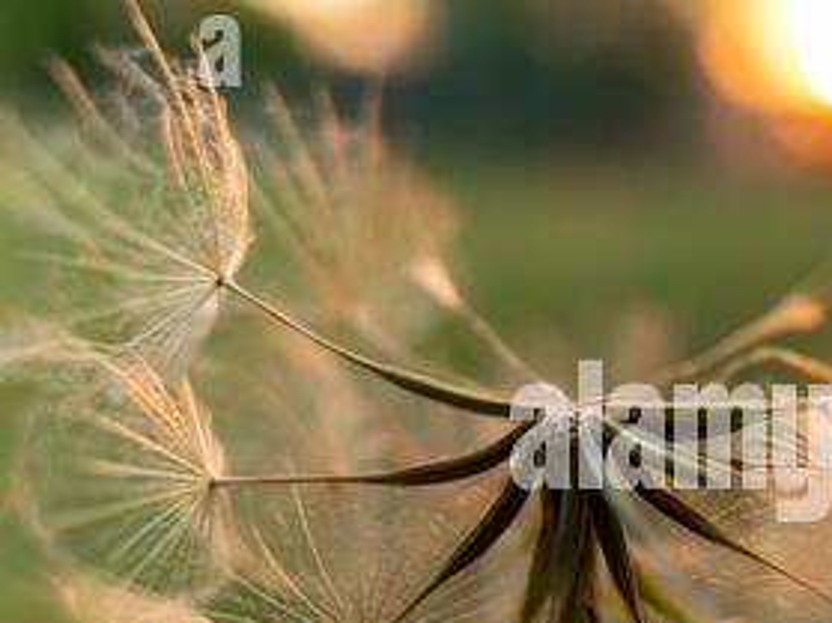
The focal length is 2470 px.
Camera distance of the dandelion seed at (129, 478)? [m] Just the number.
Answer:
0.229
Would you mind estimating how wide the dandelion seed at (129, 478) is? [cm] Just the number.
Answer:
2.3
